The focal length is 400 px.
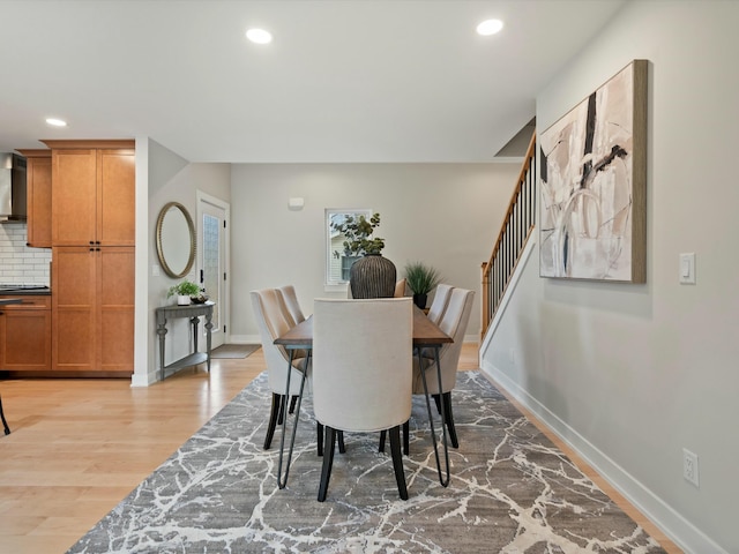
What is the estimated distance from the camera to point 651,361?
5.83 ft

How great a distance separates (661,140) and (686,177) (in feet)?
0.78

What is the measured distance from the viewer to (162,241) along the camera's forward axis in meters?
4.12

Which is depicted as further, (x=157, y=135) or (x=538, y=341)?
(x=157, y=135)

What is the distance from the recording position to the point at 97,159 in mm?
4004

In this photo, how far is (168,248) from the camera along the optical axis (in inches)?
167

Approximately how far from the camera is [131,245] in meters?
3.97

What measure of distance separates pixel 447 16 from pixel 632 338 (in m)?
1.85

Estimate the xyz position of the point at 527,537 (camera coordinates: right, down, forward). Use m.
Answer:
(0.66, 1.09, 1.65)

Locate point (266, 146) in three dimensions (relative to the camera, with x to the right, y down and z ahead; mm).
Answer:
(-1109, -1406, 4250)

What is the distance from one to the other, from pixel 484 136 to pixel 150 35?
293 cm

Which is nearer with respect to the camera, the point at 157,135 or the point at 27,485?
the point at 27,485

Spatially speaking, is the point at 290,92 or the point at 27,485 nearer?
the point at 27,485

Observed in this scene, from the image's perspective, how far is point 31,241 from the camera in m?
4.21

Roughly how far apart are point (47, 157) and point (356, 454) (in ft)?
15.1

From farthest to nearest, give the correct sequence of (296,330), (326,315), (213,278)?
(213,278) → (296,330) → (326,315)

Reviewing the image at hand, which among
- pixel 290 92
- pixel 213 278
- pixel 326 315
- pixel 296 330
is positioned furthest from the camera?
pixel 213 278

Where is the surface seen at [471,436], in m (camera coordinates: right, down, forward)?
(0.69, 1.08, 2.67)

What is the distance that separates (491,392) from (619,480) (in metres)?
1.61

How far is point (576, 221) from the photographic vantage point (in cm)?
231

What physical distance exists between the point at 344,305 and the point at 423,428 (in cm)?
150

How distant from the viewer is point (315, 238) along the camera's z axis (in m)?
6.14

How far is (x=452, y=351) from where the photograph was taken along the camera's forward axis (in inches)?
98.0
